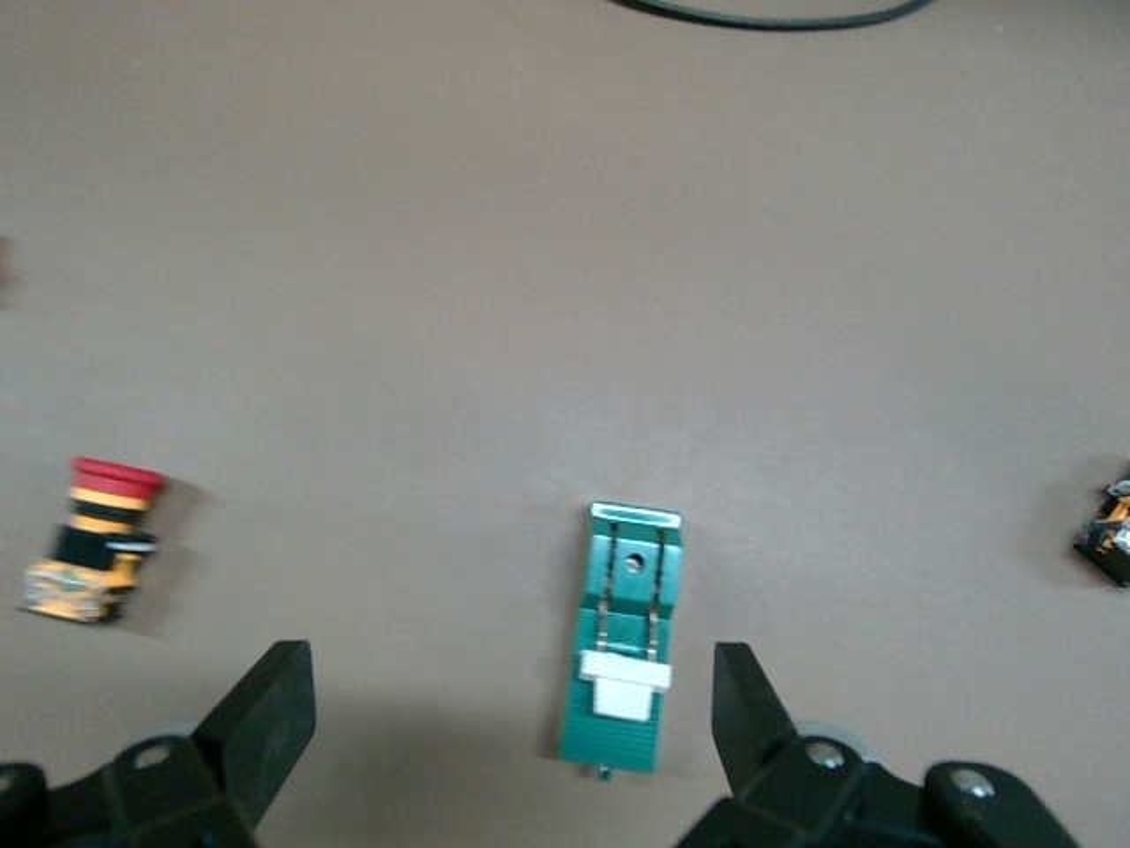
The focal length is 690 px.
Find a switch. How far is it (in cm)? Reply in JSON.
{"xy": [622, 654], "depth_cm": 30.8}
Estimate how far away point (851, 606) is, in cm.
34.7
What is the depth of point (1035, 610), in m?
0.348
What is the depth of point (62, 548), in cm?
31.8
